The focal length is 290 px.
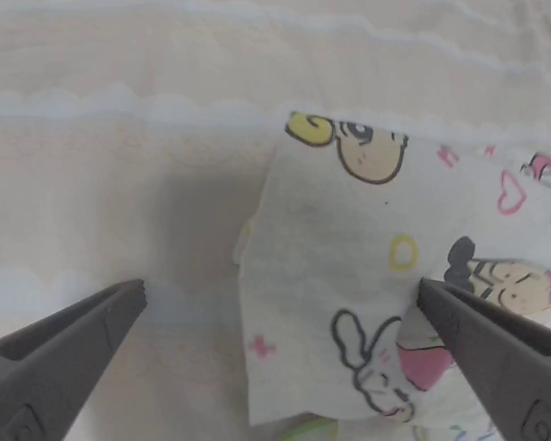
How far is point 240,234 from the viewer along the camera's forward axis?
11.0 centimetres

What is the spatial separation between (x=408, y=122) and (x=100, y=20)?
179mm

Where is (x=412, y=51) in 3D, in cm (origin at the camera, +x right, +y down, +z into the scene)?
(9.4, -10.9, 16.2)

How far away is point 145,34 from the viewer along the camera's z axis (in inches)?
4.85

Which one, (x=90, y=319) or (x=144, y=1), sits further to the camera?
(x=144, y=1)

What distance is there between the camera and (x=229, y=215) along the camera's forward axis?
0.111 m

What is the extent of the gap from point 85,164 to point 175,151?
0.121 feet

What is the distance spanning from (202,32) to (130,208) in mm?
99

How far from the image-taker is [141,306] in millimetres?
95

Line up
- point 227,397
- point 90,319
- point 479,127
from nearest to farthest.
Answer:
point 90,319 → point 227,397 → point 479,127

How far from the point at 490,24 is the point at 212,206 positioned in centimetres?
32.7

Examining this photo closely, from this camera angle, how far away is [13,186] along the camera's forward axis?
0.307ft

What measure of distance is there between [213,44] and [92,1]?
8.4 centimetres

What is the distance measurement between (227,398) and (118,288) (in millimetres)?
51

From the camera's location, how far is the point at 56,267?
93 mm

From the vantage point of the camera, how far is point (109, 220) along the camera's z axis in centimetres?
10.1

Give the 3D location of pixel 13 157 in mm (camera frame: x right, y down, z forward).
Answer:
(-109, -19, 96)

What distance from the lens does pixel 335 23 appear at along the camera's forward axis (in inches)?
6.05

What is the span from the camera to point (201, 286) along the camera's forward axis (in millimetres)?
103

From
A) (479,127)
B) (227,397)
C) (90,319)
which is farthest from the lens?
(479,127)

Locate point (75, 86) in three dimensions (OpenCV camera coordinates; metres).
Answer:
(-0.093, -0.056, 0.109)

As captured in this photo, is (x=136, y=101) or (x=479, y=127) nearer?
(x=136, y=101)

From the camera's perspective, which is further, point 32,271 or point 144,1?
point 144,1
